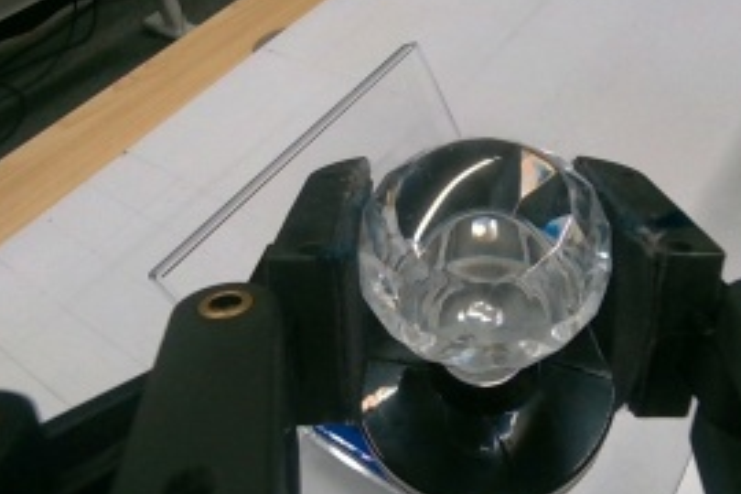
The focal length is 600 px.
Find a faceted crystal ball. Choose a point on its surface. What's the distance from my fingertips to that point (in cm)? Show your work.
Where the fingertips would meet: at (469, 222), depth ≈ 10.8 cm
Faceted crystal ball: at (484, 245), depth ≈ 8.9 cm
Ahead = object depth − fingertip depth = 8.9 − 10.8 = -1.9 cm
Right of the fingertips ≈ 0.2 cm
Down from the fingertips ≈ 0.4 cm
Straight-line distance = √(ahead² + right² + down²) = √((-1.9)² + 0.2² + 0.4²) = 2.0 cm
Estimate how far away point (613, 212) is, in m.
0.09
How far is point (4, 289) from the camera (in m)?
0.30
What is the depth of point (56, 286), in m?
0.30
